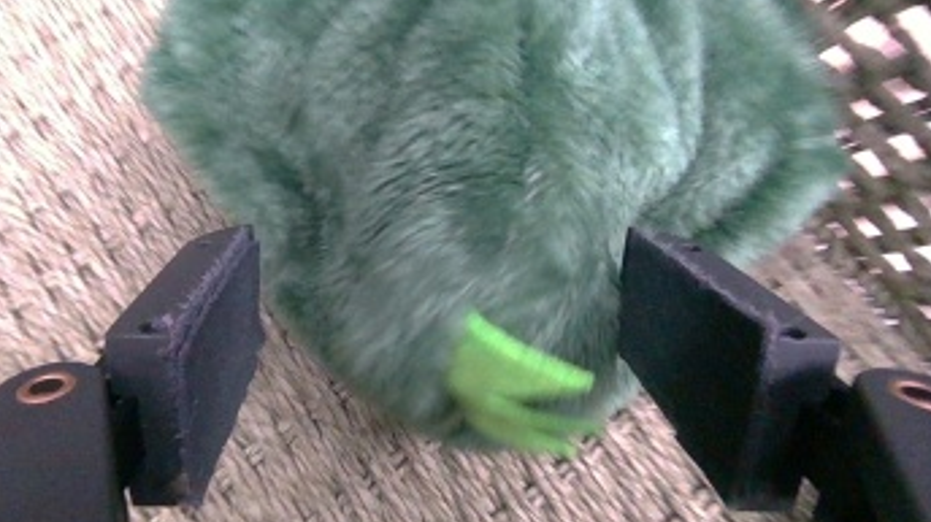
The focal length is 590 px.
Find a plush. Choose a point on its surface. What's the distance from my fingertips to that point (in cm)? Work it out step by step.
Where the fingertips would meet: pixel (437, 269), depth ≈ 11.4 cm
Plush: pixel (491, 136), depth ≈ 11.7 cm
Forward = object depth − fingertip depth = 11.7 − 11.4 = 0.3 cm
Right of the fingertips ≈ 1.1 cm
Down from the fingertips ≈ -2.6 cm
Straight-line distance = √(forward² + right² + down²) = √(0.3² + 1.1² + (-2.6)²) = 2.8 cm
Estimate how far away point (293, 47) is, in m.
0.136
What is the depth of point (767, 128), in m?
0.114
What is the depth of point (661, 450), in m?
0.168
